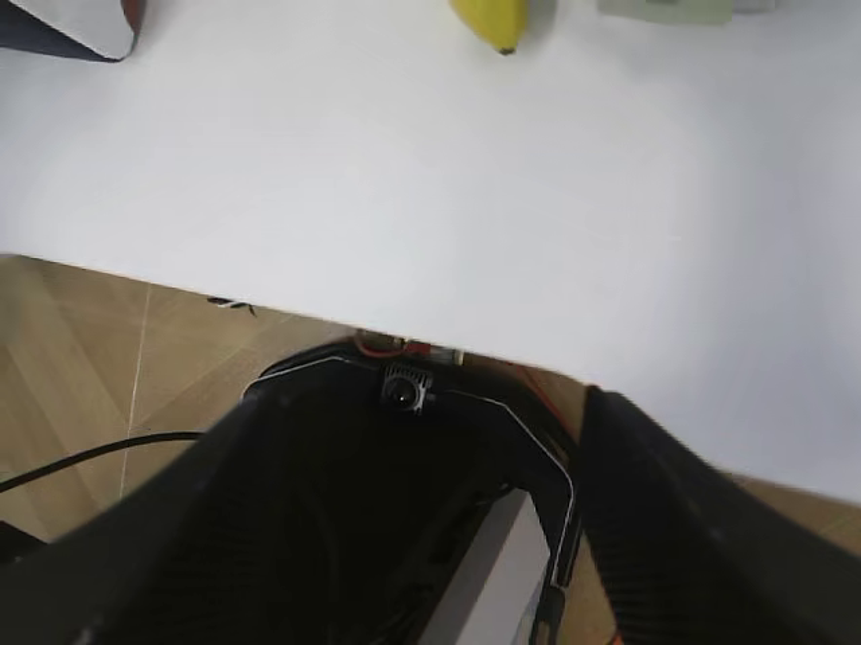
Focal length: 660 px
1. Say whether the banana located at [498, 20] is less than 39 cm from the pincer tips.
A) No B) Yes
B)
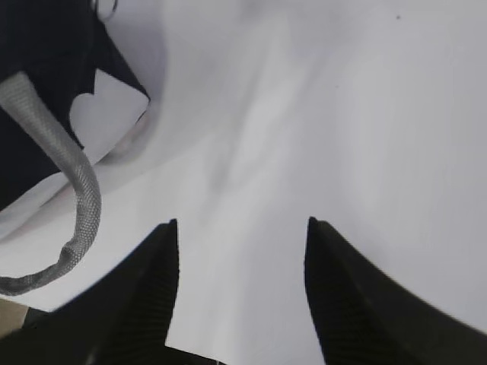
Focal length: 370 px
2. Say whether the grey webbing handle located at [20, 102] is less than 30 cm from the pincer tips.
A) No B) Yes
B)
